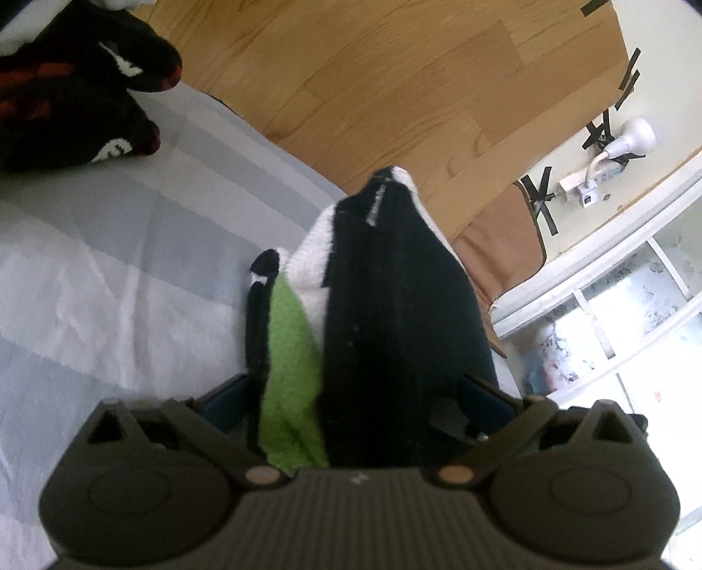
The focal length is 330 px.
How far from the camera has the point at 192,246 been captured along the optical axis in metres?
0.17

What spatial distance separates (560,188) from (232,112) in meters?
0.61

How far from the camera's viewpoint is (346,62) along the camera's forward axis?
32.5 cm

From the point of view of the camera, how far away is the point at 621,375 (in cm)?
58.0

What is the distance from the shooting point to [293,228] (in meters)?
0.27

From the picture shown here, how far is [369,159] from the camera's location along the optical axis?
1.476ft

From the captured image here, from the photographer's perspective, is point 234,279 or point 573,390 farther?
point 573,390

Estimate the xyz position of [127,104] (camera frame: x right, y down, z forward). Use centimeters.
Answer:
(-12.4, -10.6, 11.8)

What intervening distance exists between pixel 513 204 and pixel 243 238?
1.780 feet

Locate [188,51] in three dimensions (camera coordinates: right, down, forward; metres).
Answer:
(-0.198, -0.291, 0.258)

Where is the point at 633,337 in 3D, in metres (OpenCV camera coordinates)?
(0.707, 0.095, 0.614)

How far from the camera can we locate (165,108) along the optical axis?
0.21m

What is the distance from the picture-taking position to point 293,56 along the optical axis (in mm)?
305

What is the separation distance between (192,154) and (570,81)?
56.4 centimetres

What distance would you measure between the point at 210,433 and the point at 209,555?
41 mm

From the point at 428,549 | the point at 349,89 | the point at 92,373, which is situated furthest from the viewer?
the point at 349,89

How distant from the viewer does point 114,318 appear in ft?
0.35

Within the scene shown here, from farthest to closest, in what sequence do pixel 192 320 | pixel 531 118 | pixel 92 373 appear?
pixel 531 118, pixel 192 320, pixel 92 373

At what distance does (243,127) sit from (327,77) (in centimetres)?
12.4

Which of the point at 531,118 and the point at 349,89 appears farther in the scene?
the point at 531,118

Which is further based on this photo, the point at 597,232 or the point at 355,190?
the point at 597,232

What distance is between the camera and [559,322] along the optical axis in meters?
0.77

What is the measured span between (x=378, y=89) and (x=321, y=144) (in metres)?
0.11
